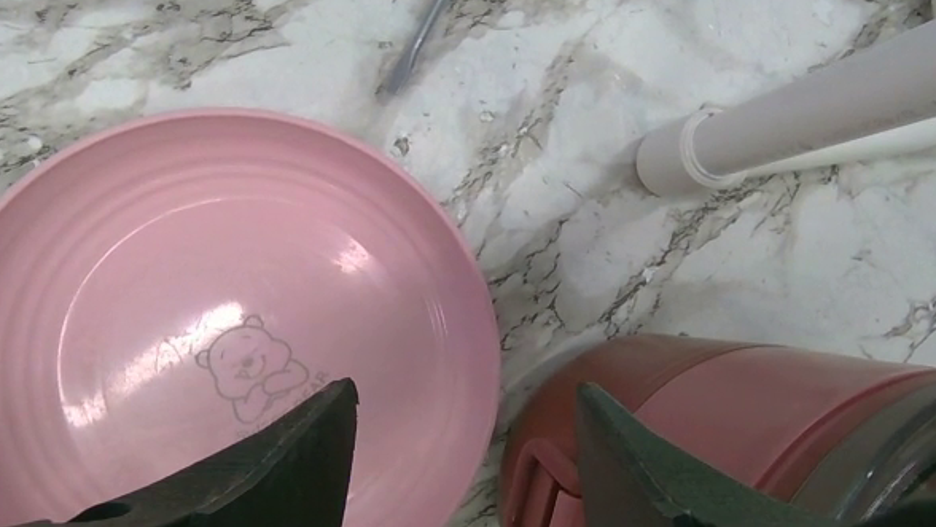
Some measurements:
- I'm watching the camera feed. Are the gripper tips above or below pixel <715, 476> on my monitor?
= above
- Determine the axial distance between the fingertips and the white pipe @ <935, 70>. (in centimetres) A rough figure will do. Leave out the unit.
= 7
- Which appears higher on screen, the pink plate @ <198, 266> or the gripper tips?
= the pink plate @ <198, 266>
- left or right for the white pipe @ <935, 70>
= right
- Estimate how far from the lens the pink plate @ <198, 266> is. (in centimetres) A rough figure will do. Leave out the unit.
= 25
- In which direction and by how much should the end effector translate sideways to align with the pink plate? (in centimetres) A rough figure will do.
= 11 left
